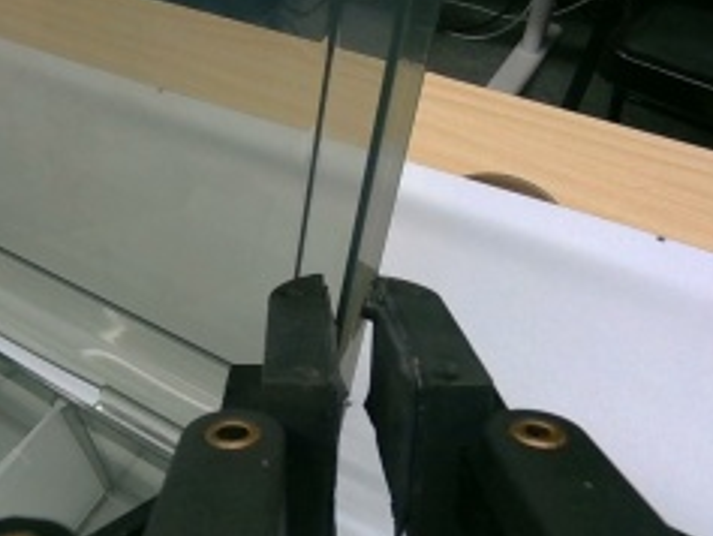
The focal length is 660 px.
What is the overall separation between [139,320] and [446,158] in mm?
198

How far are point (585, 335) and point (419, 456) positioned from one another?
13.5cm

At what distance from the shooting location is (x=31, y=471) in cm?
11.9

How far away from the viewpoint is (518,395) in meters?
0.18

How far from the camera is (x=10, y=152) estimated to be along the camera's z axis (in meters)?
0.13

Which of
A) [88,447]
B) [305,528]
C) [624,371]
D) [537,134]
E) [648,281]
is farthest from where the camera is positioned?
[537,134]

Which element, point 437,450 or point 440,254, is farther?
point 440,254

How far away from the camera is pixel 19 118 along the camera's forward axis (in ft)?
0.41

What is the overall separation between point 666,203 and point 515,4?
1.60 m

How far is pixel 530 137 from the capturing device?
0.999 feet

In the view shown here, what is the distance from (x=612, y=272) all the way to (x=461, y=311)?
5.1 centimetres

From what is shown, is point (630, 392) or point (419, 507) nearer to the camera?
point (419, 507)

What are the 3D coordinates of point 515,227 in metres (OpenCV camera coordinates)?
(0.052, -0.013, 0.226)

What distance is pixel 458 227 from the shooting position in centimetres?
22.5

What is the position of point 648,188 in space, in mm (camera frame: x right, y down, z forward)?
(120, -33, 286)

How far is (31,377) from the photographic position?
116 millimetres

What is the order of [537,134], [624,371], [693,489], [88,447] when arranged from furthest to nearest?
[537,134]
[624,371]
[693,489]
[88,447]

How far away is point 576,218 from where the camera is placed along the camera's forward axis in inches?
8.98

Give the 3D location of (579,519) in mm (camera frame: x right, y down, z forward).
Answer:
(19, 22, 58)

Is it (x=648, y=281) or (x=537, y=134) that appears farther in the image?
(x=537, y=134)

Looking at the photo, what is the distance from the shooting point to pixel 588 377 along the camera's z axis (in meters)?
0.19

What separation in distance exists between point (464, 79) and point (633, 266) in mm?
1363

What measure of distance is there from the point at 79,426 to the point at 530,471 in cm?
8.9
